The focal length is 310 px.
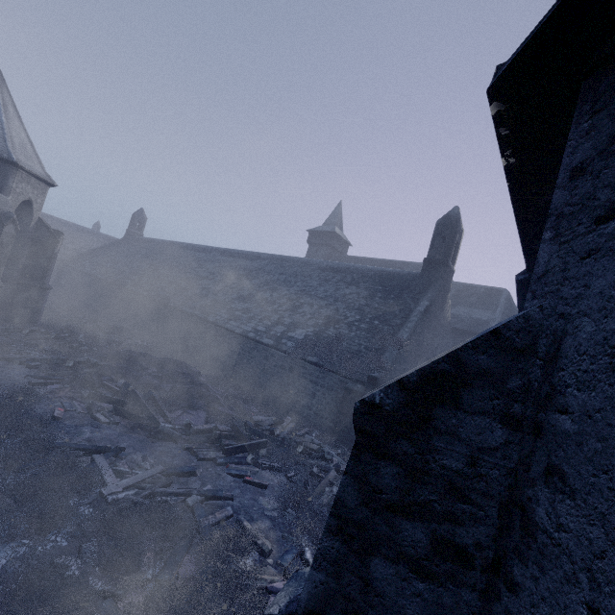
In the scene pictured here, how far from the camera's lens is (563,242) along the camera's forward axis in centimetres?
239

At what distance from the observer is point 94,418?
901 cm

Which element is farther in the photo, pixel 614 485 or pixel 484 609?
pixel 484 609

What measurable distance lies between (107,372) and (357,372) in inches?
377

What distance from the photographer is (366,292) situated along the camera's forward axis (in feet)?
57.8

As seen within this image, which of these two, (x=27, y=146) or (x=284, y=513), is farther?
(x=27, y=146)

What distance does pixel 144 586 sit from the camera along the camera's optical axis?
4.56m

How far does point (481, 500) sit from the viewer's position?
215cm

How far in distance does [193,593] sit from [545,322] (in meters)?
5.90

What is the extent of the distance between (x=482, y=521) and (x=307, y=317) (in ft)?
48.1

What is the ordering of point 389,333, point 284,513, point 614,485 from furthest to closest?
point 389,333 → point 284,513 → point 614,485

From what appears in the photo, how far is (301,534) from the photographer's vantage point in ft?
21.4

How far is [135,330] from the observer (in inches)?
949

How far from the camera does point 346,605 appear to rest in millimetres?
2330

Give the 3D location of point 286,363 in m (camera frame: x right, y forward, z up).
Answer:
(-0.99, 14.67, -2.68)

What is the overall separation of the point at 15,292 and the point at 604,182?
21756 millimetres

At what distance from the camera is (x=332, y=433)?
12.2 meters

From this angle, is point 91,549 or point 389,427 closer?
point 389,427

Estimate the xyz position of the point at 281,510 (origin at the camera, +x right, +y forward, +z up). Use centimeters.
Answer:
(-63, 729, -482)

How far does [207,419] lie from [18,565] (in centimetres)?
657

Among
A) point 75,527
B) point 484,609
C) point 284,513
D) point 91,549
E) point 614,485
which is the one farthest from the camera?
point 284,513

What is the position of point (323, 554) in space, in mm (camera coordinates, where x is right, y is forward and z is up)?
(125, 2428, -1954)

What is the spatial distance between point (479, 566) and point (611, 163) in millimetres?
2950
